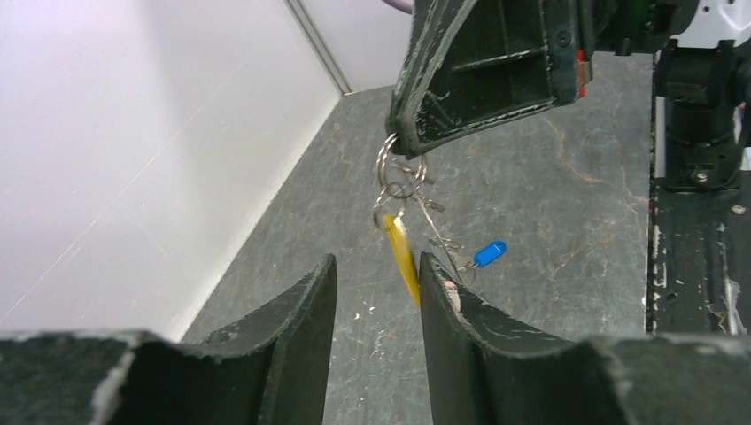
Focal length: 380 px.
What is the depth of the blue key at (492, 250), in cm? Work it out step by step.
Real size ≈ 5.3 cm
Opposite edges: (473, 263), (506, 243)
Apparent size = √((506 − 473)² + (263 − 243)²) = 39 px
Depth = focal length × real size / apparent size = 380 × 5.3 / 39 = 51.6 cm
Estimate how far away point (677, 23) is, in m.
0.245
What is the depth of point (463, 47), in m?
0.143
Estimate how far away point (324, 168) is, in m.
0.855
